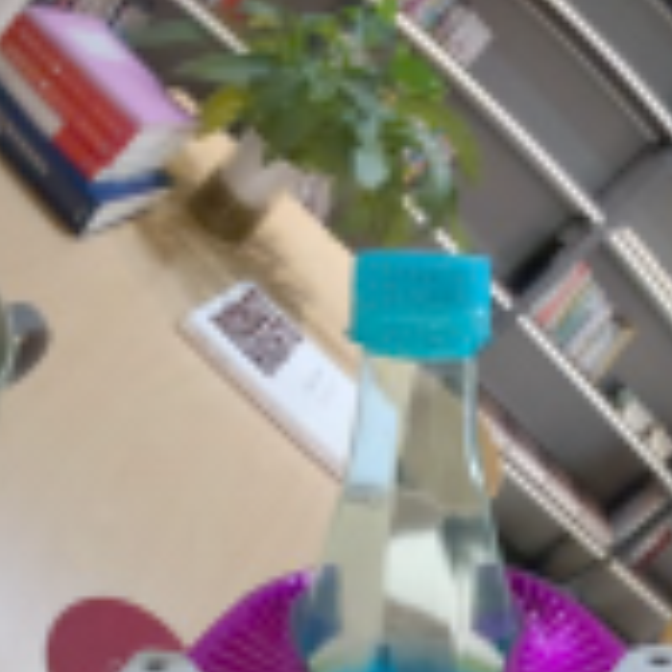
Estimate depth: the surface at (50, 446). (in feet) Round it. Seen from the camera, the surface at (50, 446) lies at a depth of 1 ft.
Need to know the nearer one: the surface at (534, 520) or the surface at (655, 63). Of the surface at (534, 520) and the surface at (655, 63), the lower depth value goes to the surface at (655, 63).
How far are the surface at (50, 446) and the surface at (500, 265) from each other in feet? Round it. The distance of the surface at (50, 446) from the surface at (500, 265) is about 7 ft.
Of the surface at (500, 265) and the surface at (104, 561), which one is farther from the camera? As for the surface at (104, 561) and the surface at (500, 265), the farther away is the surface at (500, 265).
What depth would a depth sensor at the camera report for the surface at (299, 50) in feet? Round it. From the look of it, the surface at (299, 50) is 2 ft from the camera.
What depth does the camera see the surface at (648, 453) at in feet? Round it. Seen from the camera, the surface at (648, 453) lies at a depth of 6 ft.
